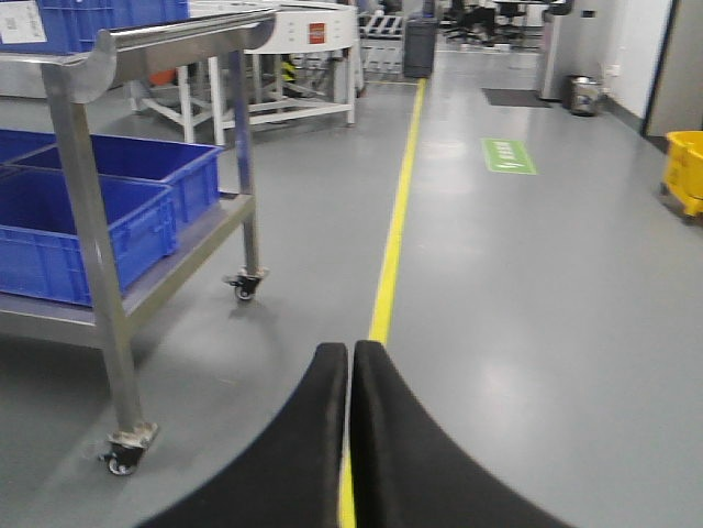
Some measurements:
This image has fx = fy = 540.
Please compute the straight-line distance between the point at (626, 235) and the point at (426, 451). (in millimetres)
about 2695 mm
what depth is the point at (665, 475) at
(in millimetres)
about 1293 mm
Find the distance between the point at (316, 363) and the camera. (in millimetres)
about 116 mm
